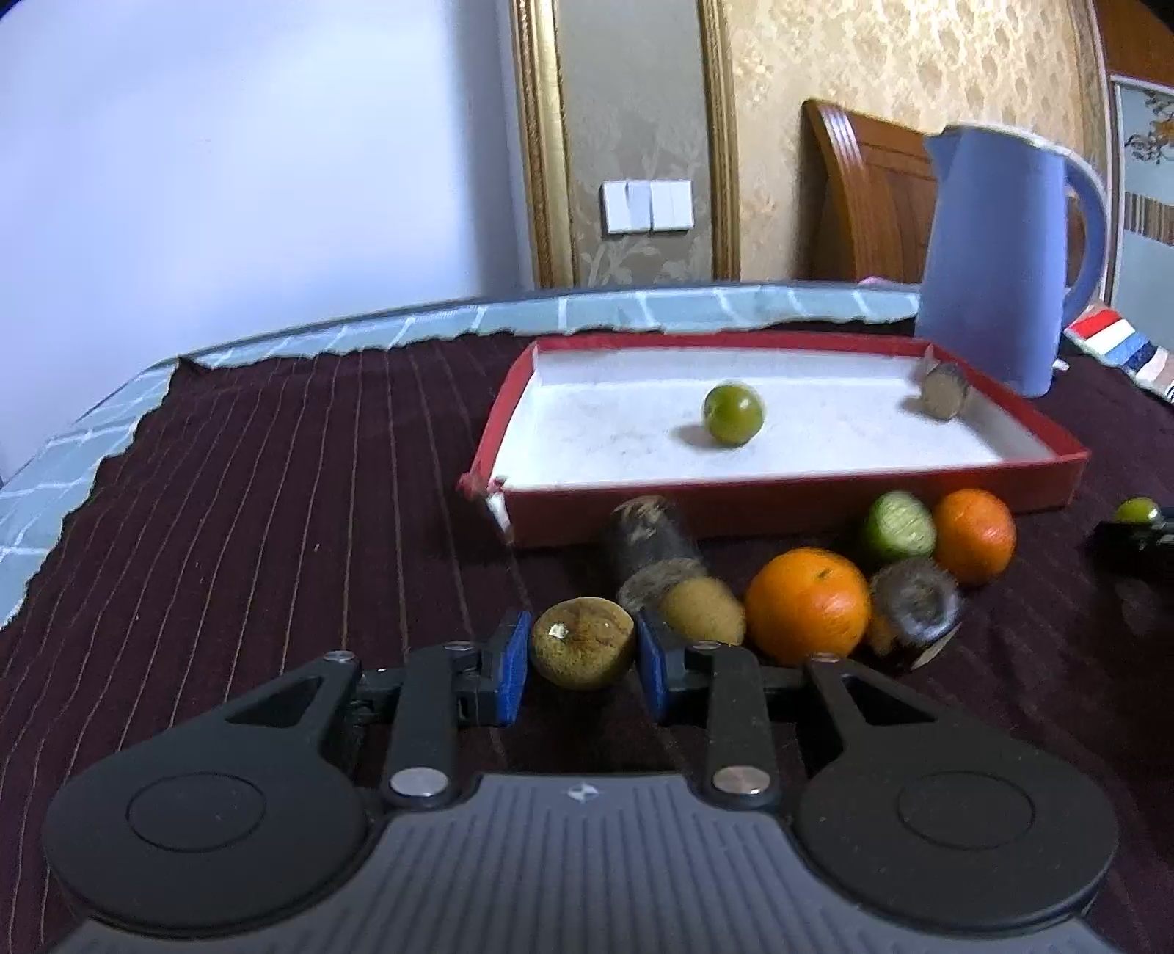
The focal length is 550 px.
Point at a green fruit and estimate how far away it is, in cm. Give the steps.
Location: (731, 409)
Edge pixels: (733, 383), (733, 445)
Size in pixels = 445 − 383 = 62 px
Real size ≈ 3.4 cm
Distance = focal length × real size ÷ size in pixels = 550 × 3.4 ÷ 62 = 30.2 cm
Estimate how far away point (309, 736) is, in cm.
6.6
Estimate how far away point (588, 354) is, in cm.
37.1
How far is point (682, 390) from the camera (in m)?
0.365
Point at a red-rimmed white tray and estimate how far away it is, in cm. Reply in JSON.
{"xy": [593, 419], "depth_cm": 33.4}
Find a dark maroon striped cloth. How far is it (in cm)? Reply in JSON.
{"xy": [283, 514], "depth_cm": 26.9}
